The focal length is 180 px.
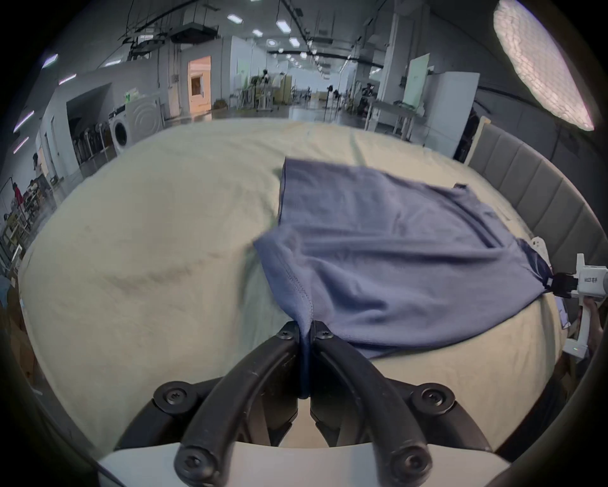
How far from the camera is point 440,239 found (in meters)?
0.212

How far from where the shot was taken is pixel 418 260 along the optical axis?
0.592 ft

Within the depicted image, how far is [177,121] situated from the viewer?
3.737m

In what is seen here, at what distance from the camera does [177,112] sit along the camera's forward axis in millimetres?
4341

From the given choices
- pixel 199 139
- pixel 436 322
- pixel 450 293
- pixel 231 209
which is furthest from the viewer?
pixel 199 139

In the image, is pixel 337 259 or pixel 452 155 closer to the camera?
pixel 337 259

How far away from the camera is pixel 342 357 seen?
0.067 meters

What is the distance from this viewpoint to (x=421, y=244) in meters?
0.193

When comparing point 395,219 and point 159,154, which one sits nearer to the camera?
point 395,219

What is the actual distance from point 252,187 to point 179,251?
0.143 m

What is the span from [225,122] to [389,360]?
972mm

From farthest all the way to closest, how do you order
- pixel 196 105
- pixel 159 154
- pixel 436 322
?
pixel 196 105, pixel 159 154, pixel 436 322

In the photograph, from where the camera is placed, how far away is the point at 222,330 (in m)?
0.123

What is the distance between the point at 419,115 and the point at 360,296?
397.1 cm

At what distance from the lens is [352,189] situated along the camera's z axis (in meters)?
0.267

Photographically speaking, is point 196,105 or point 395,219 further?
point 196,105

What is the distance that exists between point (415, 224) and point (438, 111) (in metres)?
3.658

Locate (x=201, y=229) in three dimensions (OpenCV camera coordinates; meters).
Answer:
(-0.122, -0.018, 0.191)

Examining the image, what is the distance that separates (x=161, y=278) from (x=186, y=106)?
780.4 cm

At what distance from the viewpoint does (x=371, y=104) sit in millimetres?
2203

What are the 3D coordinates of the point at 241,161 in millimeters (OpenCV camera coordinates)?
(-127, -167, 325)

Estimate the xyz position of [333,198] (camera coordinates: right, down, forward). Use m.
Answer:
(0.041, -0.065, 0.248)
